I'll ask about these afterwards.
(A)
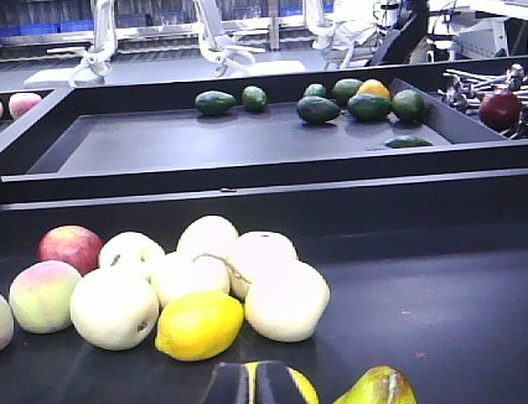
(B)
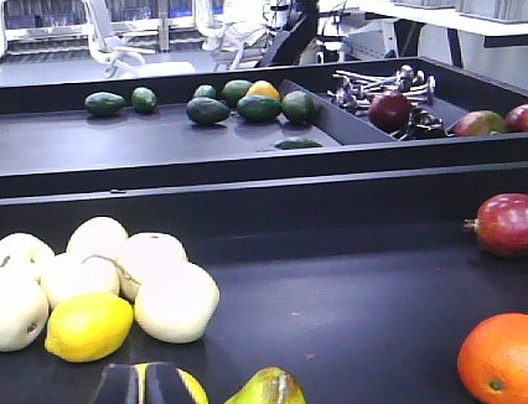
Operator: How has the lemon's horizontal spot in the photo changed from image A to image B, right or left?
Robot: left
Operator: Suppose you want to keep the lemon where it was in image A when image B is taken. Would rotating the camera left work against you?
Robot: no
